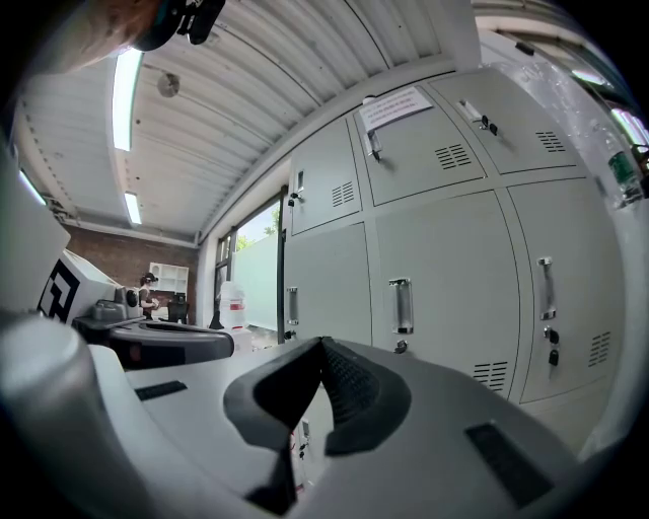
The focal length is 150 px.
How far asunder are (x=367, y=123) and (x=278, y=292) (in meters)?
1.542

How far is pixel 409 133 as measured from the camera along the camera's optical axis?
30.2 cm

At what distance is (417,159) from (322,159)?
0.316 m

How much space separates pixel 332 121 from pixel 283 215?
111.7 centimetres

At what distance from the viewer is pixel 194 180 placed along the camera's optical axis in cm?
177.6

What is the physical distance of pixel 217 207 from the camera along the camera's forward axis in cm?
258.3

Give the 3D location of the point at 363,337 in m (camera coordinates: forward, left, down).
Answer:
(0.311, -0.088, 0.165)

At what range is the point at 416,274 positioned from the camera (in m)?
0.269

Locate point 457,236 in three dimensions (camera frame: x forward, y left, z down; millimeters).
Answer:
(229, -249, -47)

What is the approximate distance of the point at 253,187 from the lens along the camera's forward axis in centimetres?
187.7

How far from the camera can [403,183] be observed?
307mm

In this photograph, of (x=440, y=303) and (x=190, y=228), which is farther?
(x=190, y=228)

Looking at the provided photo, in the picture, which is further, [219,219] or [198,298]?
[198,298]

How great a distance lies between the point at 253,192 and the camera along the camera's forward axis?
6.279ft

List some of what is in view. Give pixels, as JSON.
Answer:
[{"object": "distant person", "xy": [144, 292]}]

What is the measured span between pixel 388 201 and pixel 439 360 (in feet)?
1.134

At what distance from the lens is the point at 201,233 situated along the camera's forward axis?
3395 mm

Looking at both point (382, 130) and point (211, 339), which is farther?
point (382, 130)
